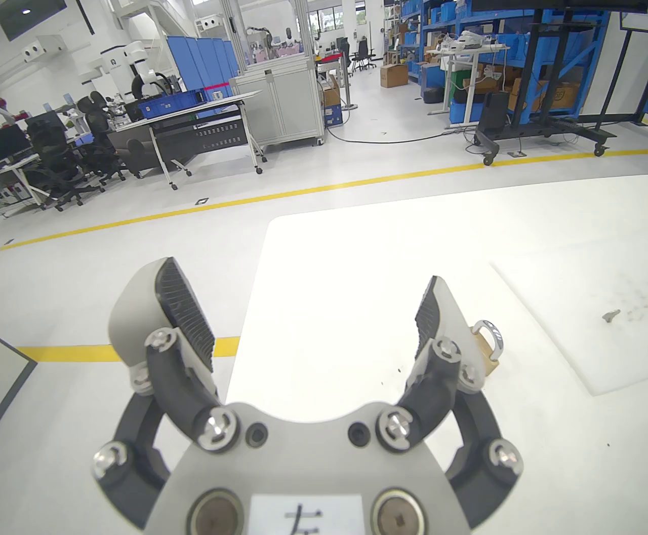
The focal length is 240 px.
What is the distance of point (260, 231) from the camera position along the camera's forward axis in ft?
5.973

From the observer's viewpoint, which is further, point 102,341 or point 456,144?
point 456,144

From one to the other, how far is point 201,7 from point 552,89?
656.7 cm

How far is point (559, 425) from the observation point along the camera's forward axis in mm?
209

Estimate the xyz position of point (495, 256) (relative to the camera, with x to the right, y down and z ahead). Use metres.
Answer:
(0.277, -0.017, 0.362)

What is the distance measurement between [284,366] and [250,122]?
3.255m

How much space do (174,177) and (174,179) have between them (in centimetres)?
7.6

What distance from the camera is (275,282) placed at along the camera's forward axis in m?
0.400

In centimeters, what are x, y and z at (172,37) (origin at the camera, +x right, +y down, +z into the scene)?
(-297.7, -481.9, 467.2)

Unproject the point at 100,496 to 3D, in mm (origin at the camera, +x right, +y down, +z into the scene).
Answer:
(-816, 871, 812)

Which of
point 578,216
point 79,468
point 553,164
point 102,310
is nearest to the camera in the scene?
point 578,216

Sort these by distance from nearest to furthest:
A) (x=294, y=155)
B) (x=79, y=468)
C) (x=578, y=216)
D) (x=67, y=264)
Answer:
(x=578, y=216), (x=79, y=468), (x=67, y=264), (x=294, y=155)

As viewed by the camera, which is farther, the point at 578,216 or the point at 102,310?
the point at 102,310

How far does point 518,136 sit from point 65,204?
546.8 cm

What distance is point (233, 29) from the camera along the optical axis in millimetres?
2401

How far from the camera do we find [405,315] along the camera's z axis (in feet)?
1.050

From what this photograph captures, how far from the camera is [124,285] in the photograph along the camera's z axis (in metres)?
1.651

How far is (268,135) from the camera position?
2.962m

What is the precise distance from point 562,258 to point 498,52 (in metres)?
3.261

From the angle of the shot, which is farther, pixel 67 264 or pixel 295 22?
pixel 295 22

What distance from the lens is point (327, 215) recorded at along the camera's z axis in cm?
50.5

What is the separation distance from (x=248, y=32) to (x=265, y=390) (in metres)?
3.638

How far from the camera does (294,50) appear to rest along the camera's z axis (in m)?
2.650
